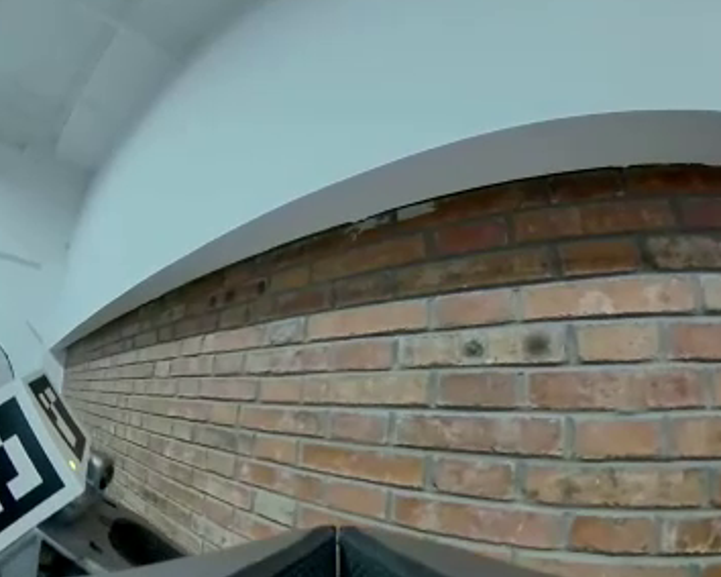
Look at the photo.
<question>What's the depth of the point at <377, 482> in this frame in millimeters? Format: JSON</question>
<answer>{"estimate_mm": 392}</answer>
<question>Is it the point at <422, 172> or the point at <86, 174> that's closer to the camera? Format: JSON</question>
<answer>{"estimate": "point at <422, 172>"}</answer>
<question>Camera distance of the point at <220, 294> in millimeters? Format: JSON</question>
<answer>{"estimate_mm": 751}</answer>
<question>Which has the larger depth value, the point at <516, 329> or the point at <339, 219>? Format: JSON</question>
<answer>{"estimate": "point at <339, 219>"}</answer>
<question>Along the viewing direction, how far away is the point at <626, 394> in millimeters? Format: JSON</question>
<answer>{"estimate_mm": 287}</answer>
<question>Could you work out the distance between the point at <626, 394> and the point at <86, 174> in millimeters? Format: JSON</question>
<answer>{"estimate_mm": 3591}</answer>
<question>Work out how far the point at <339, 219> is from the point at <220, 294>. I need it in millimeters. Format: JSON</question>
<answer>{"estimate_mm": 409}</answer>
